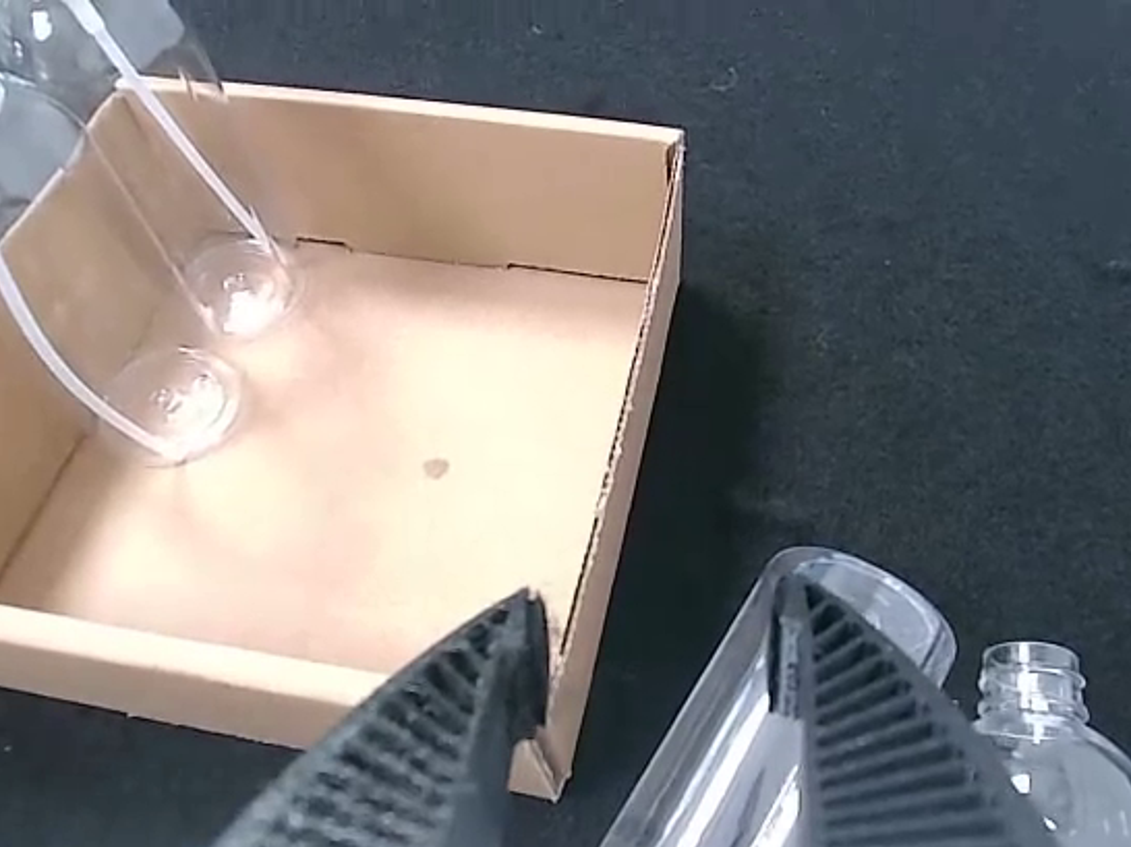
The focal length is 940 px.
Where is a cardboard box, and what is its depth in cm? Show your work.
Location: (431, 456)
Opposite edges: (239, 736), (365, 98)
Span in the image = sqrt((365 - 239)**2 + (736 - 98)**2) = 650 px
True span ~ 15.0 cm
Depth = focal length * true span / span in the image = 940 * 15.0 / 650 = 21.7 cm
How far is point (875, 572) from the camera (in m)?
0.207
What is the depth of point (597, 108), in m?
0.307
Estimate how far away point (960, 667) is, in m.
0.211
